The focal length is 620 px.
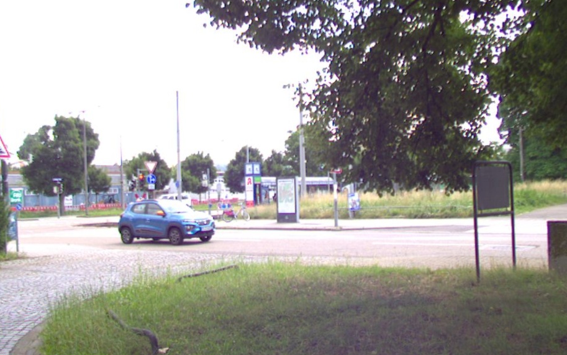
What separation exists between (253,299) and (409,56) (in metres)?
3.93

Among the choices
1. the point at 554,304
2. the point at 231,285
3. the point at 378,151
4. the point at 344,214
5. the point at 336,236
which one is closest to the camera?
the point at 554,304

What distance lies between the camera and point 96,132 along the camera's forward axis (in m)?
74.4

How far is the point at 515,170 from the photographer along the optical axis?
9.38 m

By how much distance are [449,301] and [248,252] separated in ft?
38.3

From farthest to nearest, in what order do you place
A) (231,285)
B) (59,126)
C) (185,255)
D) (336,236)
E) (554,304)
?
(59,126) > (336,236) > (185,255) > (231,285) > (554,304)

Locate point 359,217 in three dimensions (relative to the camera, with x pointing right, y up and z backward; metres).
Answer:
(3.91, -2.05, -32.73)

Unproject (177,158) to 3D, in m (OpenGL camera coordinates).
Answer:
(-9.22, 1.59, -53.14)

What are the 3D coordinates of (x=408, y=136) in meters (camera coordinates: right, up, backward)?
(1.92, 0.61, -9.76)

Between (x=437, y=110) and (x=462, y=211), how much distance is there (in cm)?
2195

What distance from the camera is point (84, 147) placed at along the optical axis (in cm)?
7308

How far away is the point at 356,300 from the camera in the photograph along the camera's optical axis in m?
8.54

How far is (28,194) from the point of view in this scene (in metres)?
78.0

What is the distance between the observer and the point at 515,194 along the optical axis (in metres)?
9.38

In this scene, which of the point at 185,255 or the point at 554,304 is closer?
the point at 554,304

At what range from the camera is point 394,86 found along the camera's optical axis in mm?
8537

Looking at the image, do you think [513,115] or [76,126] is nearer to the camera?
[513,115]

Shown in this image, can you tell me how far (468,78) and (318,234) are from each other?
1976 cm

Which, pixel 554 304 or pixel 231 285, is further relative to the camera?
pixel 231 285

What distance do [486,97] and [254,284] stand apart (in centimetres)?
465

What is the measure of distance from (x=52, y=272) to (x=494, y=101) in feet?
38.7

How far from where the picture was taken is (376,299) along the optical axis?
856 cm

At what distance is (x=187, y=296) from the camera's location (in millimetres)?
9910
